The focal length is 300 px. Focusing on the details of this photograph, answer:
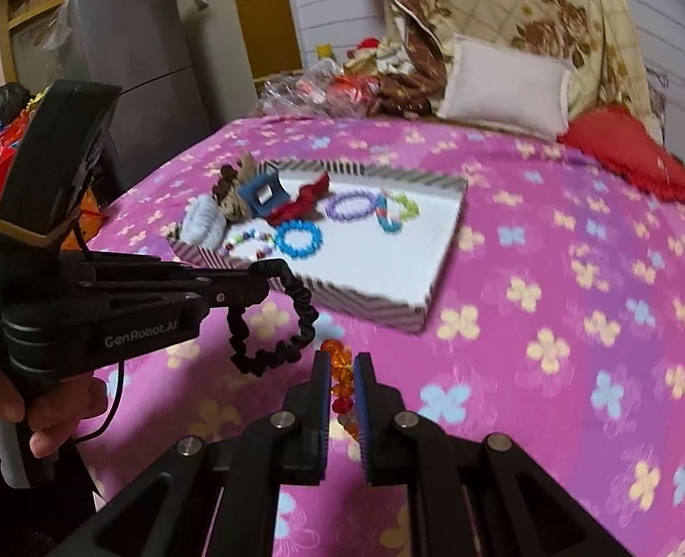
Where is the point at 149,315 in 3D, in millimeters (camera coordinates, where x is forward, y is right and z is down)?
(89, -67, 13)

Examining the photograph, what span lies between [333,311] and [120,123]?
1.374 meters

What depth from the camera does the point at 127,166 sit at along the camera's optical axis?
1.044 metres

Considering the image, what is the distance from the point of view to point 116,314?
7.6 cm

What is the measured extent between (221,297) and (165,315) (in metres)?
0.052

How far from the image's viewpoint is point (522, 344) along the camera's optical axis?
21.1cm

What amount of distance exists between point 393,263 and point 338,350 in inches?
7.17

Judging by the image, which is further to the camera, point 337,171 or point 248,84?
point 248,84

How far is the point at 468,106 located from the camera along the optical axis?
741 millimetres

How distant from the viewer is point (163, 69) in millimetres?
994

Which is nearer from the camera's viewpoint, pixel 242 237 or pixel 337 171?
pixel 242 237

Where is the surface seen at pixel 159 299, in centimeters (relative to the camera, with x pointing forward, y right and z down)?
(10.0, -7.0, 0.8)

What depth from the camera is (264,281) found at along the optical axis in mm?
184

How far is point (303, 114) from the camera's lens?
87.0 centimetres

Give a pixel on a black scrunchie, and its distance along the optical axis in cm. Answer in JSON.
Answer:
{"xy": [272, 325], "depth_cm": 26.4}

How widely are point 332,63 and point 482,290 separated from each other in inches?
41.83

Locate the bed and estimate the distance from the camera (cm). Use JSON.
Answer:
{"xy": [573, 301], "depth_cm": 22.9}

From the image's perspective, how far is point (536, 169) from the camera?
0.430 meters

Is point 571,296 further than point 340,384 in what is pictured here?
Yes
